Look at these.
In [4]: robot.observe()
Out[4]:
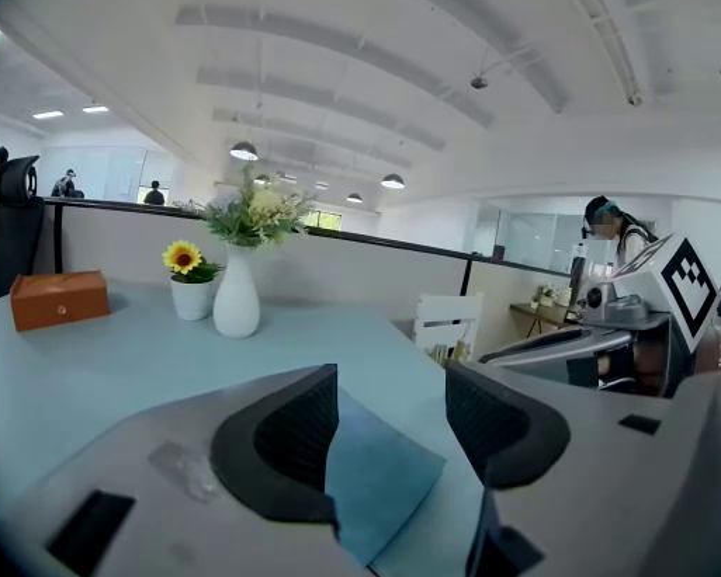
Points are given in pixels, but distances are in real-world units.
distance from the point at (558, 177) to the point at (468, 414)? ~386.2 cm
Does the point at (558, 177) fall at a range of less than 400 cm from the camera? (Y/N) Y
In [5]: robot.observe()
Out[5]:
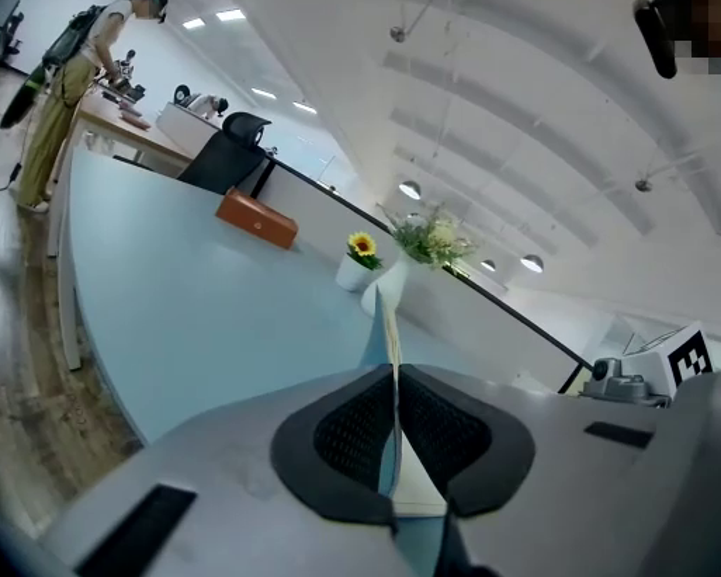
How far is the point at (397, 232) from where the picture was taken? ~56.2 cm
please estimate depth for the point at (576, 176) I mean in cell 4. ~179.5 cm
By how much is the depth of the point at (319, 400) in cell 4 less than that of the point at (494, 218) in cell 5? 428.7 cm
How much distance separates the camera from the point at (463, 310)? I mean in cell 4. ~83.1 cm
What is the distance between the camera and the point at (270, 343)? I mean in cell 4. ~46.1 cm
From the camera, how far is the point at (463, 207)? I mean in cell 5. ~467.1 cm
